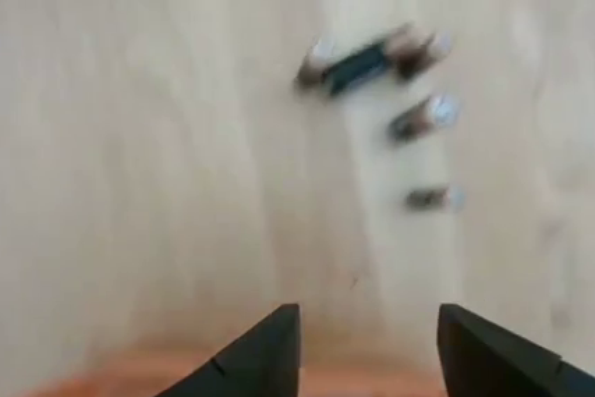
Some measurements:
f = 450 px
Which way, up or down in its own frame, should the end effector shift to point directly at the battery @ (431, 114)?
up
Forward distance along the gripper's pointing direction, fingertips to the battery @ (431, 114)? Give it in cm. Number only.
10.0
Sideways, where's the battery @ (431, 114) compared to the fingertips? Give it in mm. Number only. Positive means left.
-32
